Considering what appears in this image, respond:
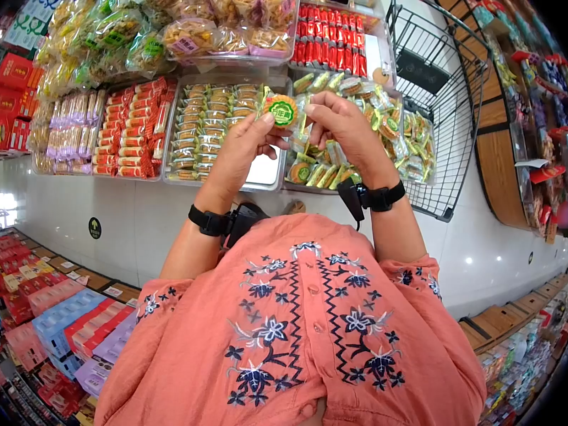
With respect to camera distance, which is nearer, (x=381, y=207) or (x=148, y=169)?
(x=381, y=207)

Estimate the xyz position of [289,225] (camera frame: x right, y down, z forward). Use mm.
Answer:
(9, 21, 366)

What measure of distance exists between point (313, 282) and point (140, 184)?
1545mm

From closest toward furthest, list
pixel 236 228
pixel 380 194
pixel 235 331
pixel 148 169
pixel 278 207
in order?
pixel 235 331 → pixel 380 194 → pixel 236 228 → pixel 148 169 → pixel 278 207

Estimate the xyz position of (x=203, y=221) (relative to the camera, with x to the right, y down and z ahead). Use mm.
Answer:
(-119, 13, 309)

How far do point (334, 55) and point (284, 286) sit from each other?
1.828 feet

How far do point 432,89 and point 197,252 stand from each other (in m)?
1.139

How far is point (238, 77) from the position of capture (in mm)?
501

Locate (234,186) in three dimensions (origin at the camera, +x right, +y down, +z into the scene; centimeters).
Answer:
(-7.2, -3.9, 31.3)

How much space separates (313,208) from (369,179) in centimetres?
104.8

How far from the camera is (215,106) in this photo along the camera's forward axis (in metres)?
0.488

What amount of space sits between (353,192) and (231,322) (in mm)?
256

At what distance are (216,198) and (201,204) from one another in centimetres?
2.5

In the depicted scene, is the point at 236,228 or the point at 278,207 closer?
the point at 236,228

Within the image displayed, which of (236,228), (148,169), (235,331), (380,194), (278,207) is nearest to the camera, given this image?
(235,331)

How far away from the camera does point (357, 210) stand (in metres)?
0.351

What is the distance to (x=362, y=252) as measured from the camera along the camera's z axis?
29.9 centimetres

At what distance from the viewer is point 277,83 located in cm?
51.3

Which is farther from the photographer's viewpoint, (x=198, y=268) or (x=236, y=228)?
(x=236, y=228)

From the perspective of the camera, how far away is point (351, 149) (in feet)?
0.946

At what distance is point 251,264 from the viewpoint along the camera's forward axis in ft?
0.895

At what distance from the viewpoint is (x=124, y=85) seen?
0.439m

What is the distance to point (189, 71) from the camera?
18.58 inches
